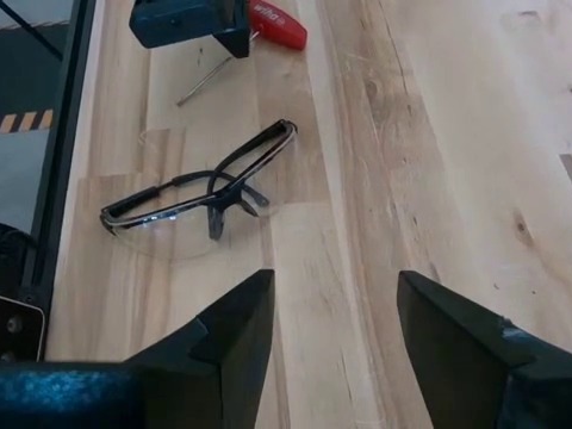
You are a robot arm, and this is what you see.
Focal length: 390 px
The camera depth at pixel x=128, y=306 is 24 cm.
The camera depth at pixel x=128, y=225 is 24 cm.
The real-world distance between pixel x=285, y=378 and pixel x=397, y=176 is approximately 16 cm.
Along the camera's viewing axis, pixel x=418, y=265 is 25 cm out.
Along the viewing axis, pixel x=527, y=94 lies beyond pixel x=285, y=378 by 8 cm.
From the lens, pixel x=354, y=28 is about 34 cm away.
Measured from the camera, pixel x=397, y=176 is 28 cm away.
